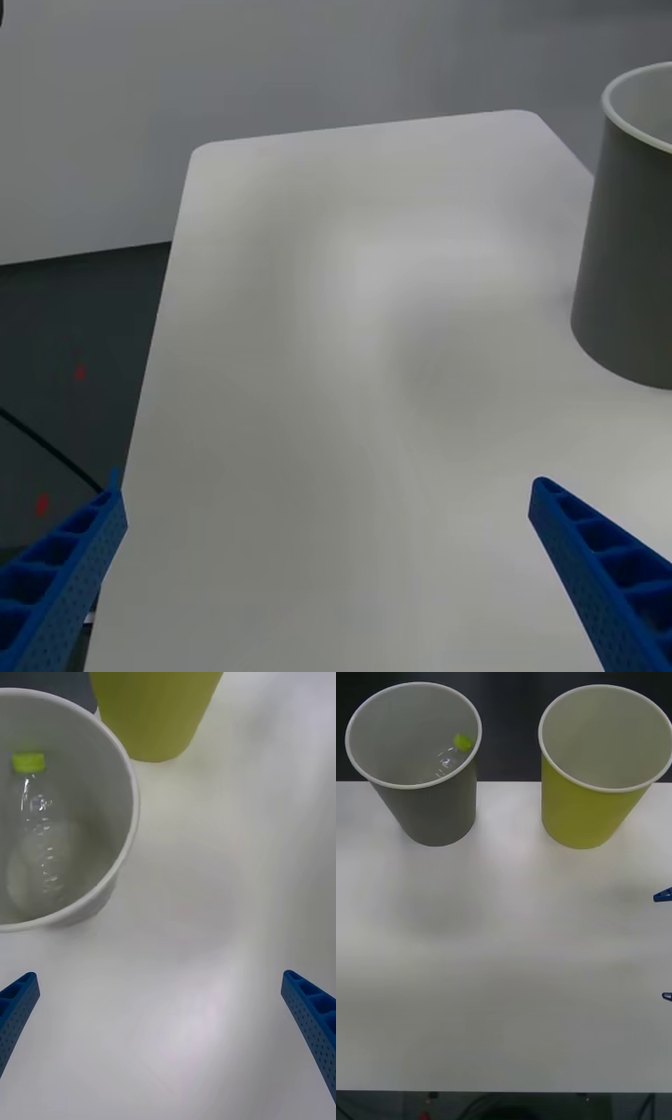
Range to the green bin at [160, 695]? -> The depth is 37 cm.
Could you estimate how far the surface at [100, 1008] is from the camera? -> Estimated at 44 cm.
What's the distance from my viewpoint to the bottle at [38, 840]? -> 47 cm from the camera.
Work out how far the gray bin at [135, 812] is from the surface at [265, 912]. -> That's roughly 31 cm.
Can you estimate how far the green bin at [160, 695] is from the surface at [235, 681]? -> I get 30 cm.
dist the bottle at [38, 840] to the surface at [258, 1074]? -> About 45 cm.
